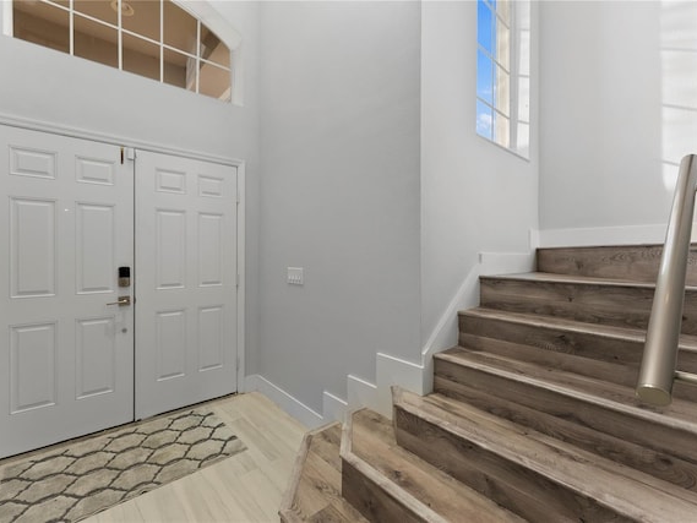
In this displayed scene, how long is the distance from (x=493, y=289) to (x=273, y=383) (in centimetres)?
193

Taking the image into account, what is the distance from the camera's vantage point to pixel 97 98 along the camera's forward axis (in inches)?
90.6

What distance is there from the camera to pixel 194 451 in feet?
6.95

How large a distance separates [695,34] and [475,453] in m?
3.19

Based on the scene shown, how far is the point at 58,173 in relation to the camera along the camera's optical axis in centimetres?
214

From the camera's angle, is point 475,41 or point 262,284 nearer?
point 475,41

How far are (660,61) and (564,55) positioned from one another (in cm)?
69

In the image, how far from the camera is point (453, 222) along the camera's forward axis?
6.64ft

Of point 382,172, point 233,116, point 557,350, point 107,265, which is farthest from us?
point 233,116

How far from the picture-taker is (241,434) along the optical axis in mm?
2334

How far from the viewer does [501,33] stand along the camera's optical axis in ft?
9.24

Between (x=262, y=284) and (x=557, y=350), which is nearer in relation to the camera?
(x=557, y=350)

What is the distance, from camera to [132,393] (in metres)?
2.43

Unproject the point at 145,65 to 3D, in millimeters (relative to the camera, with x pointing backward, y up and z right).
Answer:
(-2559, 1528, -1588)

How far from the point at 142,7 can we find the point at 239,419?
3289 mm

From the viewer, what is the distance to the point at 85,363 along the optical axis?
2255mm

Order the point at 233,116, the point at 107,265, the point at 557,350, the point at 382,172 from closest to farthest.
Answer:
the point at 557,350, the point at 382,172, the point at 107,265, the point at 233,116

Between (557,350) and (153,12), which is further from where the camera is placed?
(153,12)

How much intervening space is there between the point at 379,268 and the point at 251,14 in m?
2.76

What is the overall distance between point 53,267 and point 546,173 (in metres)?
3.90

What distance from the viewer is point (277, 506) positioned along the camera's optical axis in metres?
1.72

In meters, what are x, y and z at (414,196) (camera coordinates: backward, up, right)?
(-1.81, 0.35, 0.35)

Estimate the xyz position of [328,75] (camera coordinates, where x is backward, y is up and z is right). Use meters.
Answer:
(-2.35, 1.31, -0.14)
